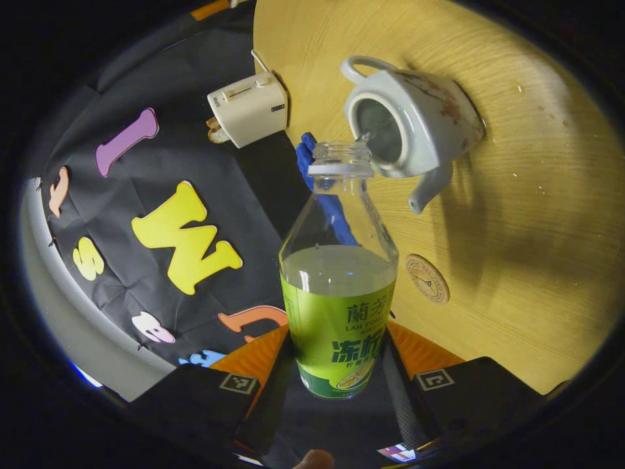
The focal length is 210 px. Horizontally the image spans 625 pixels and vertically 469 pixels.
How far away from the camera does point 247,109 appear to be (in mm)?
310

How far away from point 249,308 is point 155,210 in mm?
503

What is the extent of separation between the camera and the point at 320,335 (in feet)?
0.293

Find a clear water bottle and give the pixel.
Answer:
(337, 286)

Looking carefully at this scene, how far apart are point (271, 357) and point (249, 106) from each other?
1.371 ft

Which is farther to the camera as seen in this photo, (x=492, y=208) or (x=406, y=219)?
(x=406, y=219)

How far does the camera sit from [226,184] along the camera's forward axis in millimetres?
567

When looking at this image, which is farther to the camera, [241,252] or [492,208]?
[241,252]

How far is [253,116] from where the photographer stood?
33.6 cm

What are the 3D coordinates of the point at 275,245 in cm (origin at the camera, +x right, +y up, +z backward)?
(-11.5, -3.9, -62.6)

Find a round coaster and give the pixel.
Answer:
[427,278]

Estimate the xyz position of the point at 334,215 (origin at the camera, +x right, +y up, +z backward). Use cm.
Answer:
(0.9, 0.9, -8.7)

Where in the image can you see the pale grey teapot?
[418,124]

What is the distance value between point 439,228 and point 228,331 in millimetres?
846

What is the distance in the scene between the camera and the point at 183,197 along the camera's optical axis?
1.804 ft

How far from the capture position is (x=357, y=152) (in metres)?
0.086

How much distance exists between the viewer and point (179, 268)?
1.965 ft

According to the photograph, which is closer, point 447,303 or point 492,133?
point 492,133

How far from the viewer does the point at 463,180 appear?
0.133 metres

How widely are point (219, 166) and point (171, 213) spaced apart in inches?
8.95
